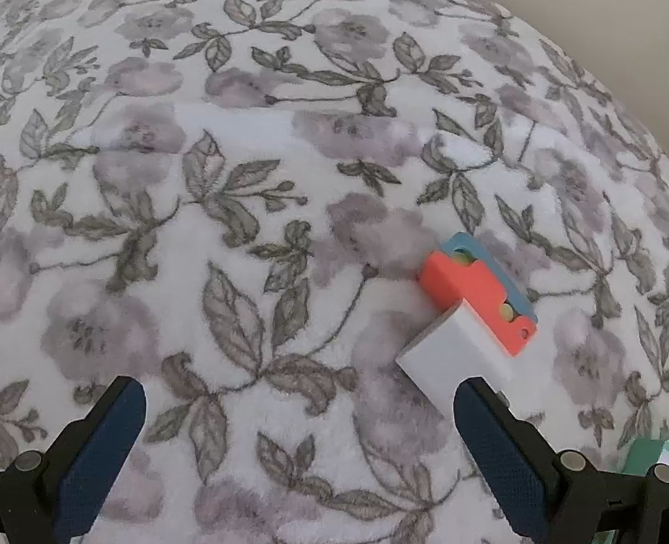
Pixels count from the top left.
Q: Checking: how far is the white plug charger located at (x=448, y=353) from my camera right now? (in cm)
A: 16.3 cm.
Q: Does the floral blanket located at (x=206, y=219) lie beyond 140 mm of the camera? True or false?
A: True.
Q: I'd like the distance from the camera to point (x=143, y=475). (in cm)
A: 15.4 cm.
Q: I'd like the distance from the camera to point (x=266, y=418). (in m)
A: 0.173 m.
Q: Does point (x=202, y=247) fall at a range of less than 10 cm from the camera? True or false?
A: False.
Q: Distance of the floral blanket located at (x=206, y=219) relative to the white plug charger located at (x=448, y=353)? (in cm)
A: 14.3 cm.
